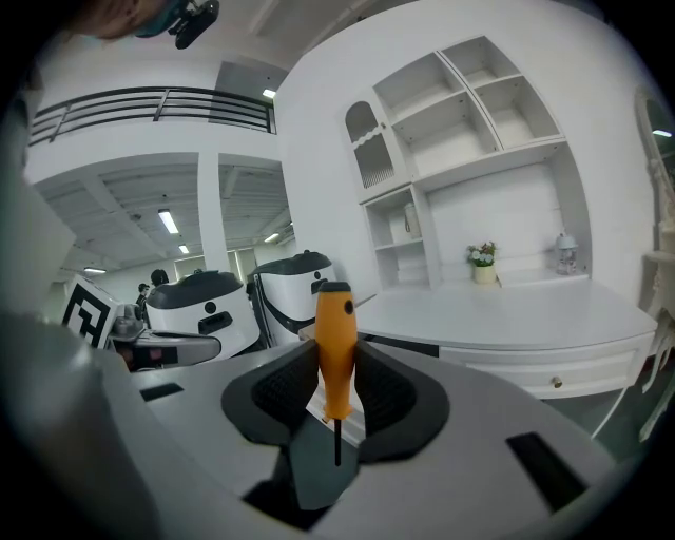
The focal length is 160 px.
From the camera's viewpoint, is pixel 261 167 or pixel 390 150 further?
pixel 261 167

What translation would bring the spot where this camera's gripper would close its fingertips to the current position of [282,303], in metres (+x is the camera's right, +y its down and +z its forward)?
(-0.339, 0.172, 0.827)

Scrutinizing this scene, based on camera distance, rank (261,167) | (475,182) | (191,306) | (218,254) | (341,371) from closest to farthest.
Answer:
(341,371) → (191,306) → (475,182) → (218,254) → (261,167)

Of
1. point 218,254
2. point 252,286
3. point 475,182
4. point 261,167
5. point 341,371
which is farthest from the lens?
point 261,167

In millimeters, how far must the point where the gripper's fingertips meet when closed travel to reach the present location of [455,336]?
384

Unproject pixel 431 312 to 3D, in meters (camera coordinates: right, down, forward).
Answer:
(0.317, 0.157, 0.487)

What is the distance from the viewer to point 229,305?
26.38 inches

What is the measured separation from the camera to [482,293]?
1.605 feet

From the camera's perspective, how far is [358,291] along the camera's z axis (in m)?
1.278

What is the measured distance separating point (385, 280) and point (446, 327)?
0.504m

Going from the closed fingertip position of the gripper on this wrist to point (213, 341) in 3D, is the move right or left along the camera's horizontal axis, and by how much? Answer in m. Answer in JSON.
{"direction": "left", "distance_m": 0.153}

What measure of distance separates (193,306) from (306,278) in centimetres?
61.6

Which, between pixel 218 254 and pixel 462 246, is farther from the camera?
pixel 218 254

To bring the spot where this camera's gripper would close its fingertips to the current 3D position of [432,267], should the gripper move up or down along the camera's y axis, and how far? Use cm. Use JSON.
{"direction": "up", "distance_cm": 4.9}

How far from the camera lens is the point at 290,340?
0.907 meters

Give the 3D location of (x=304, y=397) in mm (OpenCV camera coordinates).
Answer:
(-21, 81, 82)

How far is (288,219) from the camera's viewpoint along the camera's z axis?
14.147ft

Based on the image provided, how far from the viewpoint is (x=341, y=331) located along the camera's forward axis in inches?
3.86

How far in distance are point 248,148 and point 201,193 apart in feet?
2.676

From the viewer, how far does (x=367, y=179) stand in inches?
29.56

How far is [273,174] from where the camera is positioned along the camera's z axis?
2364mm

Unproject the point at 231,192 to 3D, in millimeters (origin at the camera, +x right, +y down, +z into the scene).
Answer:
(-1753, -1213, 2192)

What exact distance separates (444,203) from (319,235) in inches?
42.33

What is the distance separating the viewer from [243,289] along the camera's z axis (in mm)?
792

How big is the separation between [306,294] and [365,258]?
502 mm

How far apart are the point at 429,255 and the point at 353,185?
2.531ft

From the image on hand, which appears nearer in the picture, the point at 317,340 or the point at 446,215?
the point at 317,340
